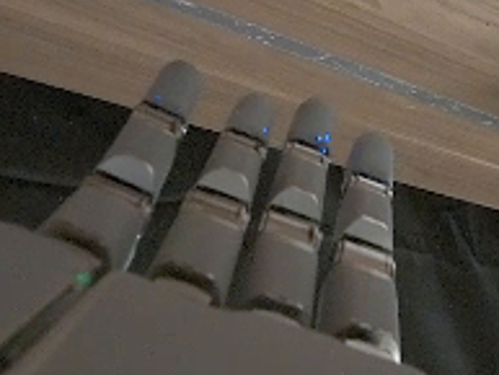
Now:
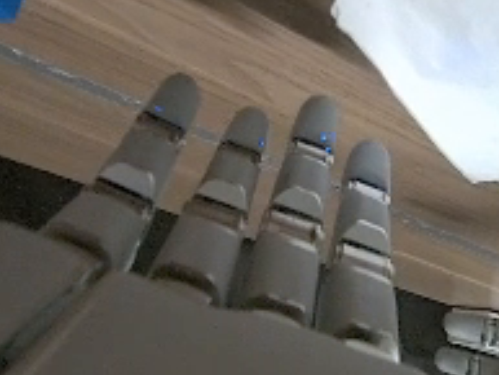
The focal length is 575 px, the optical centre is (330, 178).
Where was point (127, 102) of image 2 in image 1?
[238, 25]
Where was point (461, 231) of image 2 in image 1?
out of view
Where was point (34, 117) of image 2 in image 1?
[143, 53]
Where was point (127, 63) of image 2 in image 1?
out of view
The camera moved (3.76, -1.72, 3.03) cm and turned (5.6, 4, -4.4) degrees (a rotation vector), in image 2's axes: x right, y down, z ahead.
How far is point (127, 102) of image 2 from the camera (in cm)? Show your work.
Same point in image 1: (238, 25)
Lens distortion: small, but non-square pixels can throw off triangulation
Depth ≈ 31.7 cm
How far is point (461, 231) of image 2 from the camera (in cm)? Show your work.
Same point in image 1: out of view, so can't triangulate
Depth ≈ 42.9 cm
